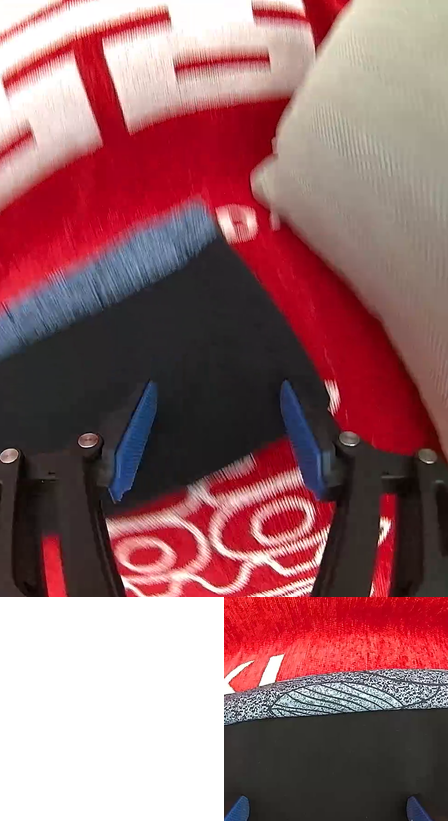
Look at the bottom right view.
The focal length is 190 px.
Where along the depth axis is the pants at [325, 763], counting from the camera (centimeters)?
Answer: Its depth is about 13.2 cm.
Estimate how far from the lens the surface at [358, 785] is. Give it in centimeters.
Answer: Somewhere near 12.3 cm.
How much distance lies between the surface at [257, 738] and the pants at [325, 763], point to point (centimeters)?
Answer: I'd say 6.1 cm.
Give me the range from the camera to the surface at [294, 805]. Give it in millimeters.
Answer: Approximately 119 mm.
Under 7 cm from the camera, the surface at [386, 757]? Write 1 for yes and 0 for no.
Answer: 0
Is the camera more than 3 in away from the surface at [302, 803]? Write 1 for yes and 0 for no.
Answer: 1
